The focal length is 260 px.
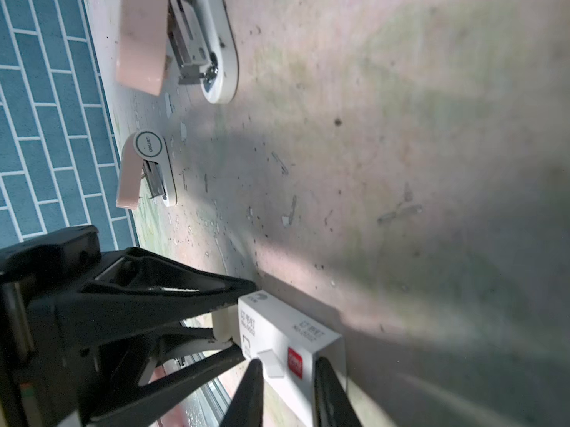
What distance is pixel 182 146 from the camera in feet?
0.67

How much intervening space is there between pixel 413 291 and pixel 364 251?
0.02m

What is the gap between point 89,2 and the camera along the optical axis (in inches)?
18.46

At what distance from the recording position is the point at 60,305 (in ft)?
0.28

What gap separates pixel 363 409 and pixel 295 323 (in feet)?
0.12

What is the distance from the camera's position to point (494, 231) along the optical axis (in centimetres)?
5.2

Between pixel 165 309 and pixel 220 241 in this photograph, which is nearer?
pixel 165 309

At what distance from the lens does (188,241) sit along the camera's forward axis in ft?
0.81

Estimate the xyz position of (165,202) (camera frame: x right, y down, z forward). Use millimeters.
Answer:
(-118, -9, 256)

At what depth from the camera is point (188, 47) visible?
0.11m

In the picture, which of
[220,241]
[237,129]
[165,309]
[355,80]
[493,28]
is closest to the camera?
[493,28]

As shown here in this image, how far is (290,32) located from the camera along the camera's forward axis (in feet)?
0.28

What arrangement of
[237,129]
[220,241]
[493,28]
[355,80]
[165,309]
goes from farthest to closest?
[220,241], [237,129], [165,309], [355,80], [493,28]

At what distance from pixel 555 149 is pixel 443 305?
1.44 inches

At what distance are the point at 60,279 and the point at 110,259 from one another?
0.78 inches

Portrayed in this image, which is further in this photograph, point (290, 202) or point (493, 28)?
point (290, 202)

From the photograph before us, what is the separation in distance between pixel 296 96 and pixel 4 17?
0.76 m

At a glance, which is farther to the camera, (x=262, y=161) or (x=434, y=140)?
(x=262, y=161)

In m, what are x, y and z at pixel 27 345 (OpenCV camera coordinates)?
(-0.085, 0.041, 0.084)

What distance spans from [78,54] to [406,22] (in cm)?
76.6

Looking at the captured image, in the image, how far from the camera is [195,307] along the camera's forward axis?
0.11 metres

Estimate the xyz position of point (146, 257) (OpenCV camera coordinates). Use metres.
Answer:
(-0.071, 0.021, 0.132)

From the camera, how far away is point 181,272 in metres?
0.13
